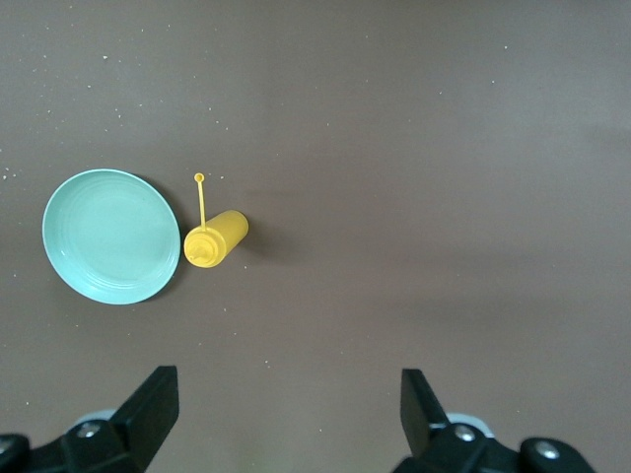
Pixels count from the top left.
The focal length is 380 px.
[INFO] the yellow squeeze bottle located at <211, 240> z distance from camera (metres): 0.42
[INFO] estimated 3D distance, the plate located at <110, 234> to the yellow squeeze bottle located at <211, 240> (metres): 0.24
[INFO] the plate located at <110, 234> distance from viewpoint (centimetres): 56
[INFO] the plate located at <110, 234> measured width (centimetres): 20
